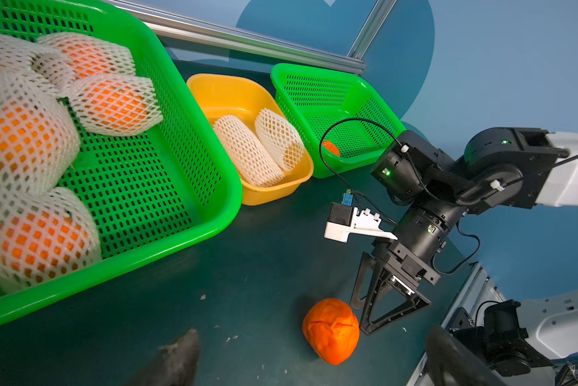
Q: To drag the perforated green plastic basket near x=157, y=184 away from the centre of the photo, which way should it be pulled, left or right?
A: Left.
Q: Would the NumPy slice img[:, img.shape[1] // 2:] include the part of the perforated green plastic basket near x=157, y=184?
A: No.
